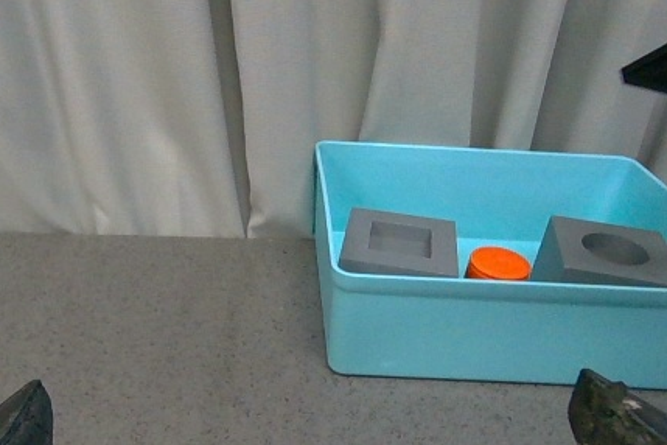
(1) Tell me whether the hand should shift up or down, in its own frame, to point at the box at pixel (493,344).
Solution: Down.
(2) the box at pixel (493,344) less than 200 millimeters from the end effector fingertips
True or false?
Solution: False.
